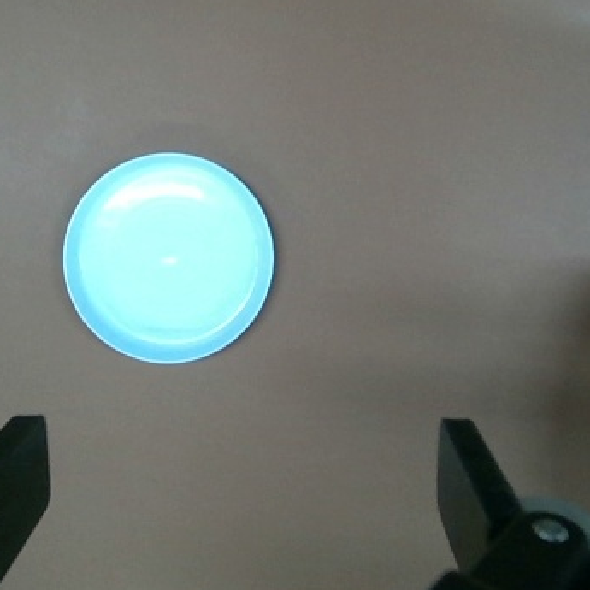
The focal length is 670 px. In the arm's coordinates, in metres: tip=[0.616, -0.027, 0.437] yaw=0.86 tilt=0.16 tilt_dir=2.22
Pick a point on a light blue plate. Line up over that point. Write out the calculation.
Light blue plate: at (170, 248)
Going straight down, the gripper lands at: (258, 309)
Gap right in the image ~ -0.079 m
Gap up in the image ~ 0.055 m
Image right, in the arm's axes = (cos(yaw), sin(yaw)) = (cos(0.86), sin(0.86)) = (0.652, 0.758)
Image up, in the arm's axes = (-sin(yaw), cos(yaw)) = (-0.758, 0.652)
Move = gap right * image right + gap up * image up = -0.079 * (0.652, 0.758) + 0.055 * (-0.758, 0.652) = (-0.093, -0.024) m
Goal = tip + move = (0.616, -0.027) + (-0.093, -0.024) = (0.523, -0.051) m
Length of the move = sqrt((-0.093)**2 + (-0.024)**2) = 0.096 m
Lined up to begin with (within 0.02 m)? 0.096 >= 0.02, so no
